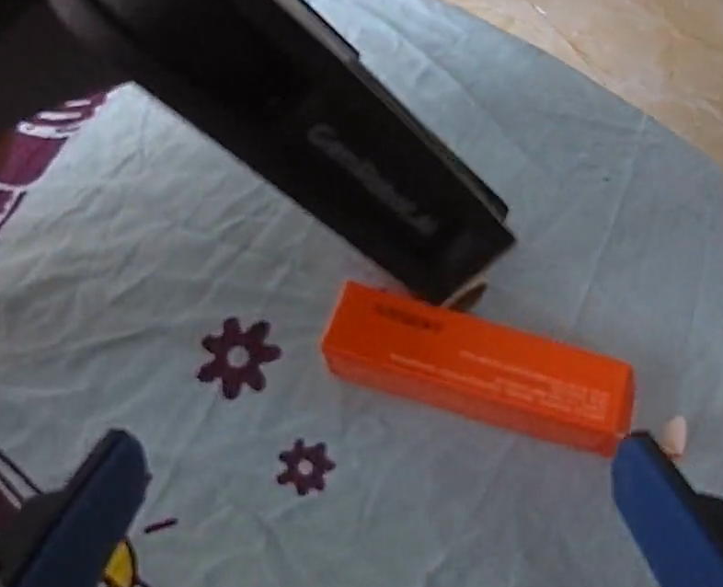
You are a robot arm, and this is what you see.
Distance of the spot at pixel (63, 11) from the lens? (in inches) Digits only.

2.3

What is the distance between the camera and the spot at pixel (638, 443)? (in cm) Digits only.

10.5

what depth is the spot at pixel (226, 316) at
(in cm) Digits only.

20.6

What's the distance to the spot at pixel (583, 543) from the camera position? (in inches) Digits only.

6.5

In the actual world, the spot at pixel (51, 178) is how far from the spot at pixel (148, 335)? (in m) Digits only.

0.109

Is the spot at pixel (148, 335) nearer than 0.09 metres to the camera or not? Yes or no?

No.

